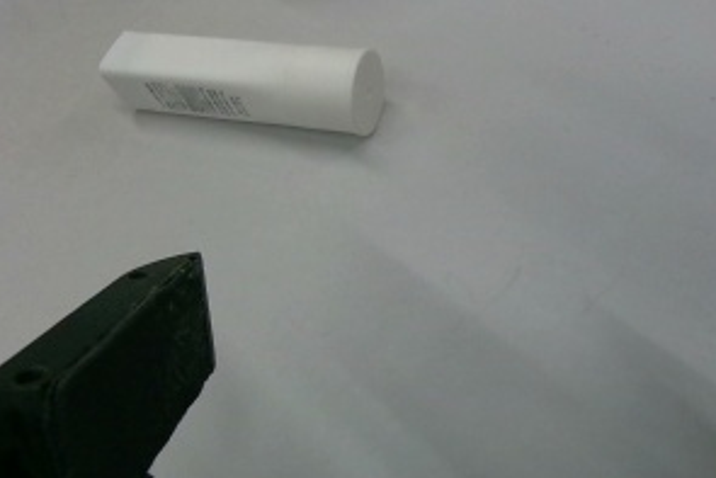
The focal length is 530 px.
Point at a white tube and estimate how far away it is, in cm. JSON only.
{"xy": [243, 81], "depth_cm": 15.2}
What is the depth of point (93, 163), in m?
0.17
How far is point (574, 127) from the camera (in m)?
0.15
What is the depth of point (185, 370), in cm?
8.1
